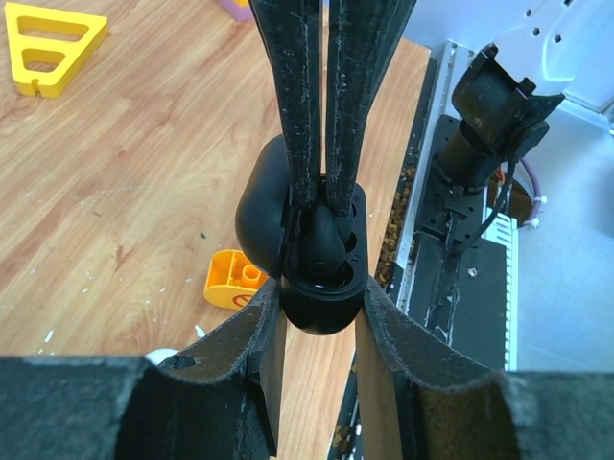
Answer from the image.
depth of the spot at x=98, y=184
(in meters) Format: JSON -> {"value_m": 0.368}
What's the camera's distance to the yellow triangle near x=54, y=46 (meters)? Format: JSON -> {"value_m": 0.428}
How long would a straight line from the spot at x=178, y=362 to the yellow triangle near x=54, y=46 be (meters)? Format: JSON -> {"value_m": 0.472}
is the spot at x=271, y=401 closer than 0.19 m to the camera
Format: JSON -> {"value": true}
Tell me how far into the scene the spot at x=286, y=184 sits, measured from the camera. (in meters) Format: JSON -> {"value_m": 0.113}
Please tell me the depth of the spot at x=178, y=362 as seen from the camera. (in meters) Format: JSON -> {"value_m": 0.074}
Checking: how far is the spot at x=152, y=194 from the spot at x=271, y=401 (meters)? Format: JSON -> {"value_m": 0.321}
